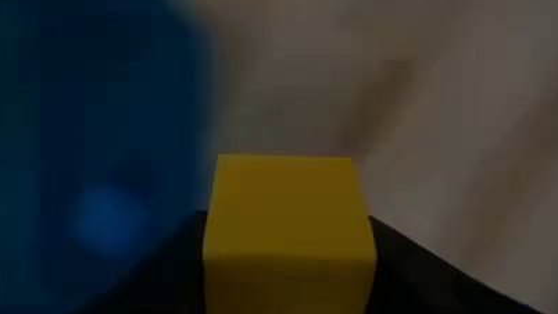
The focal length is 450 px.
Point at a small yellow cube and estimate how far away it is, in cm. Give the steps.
Location: (289, 253)
Edges: (203, 250), (375, 256)
Apparent size = √((375 - 203)² + (256 - 250)²) = 172 px
Real size ≈ 3.2 cm
Distance from the camera = focal length · real size / apparent size = 450 · 3.2 / 172 = 8.4 cm
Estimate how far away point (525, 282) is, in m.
0.20
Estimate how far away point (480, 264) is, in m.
0.20
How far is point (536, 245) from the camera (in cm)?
19.4
